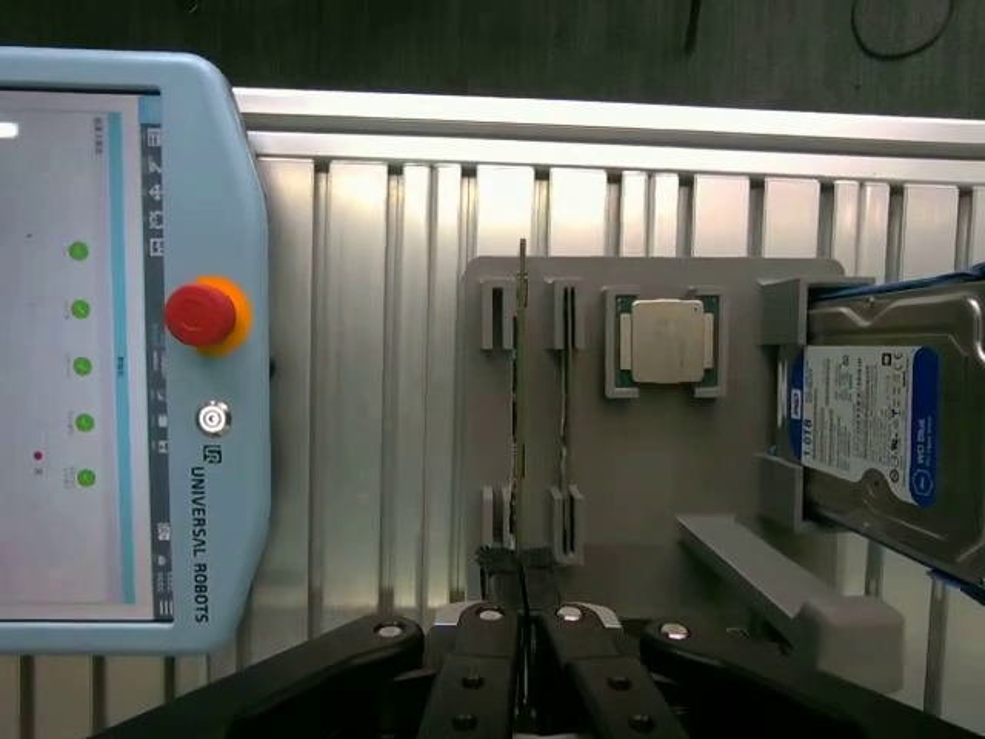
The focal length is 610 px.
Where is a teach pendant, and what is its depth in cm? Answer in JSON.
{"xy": [125, 354], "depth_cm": 29.4}
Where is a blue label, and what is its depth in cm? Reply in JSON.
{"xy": [924, 425], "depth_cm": 22.0}
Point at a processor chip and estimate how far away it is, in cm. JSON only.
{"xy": [665, 341], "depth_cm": 31.5}
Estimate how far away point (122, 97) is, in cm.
28.5
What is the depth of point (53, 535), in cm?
30.2
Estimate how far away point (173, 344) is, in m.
0.290
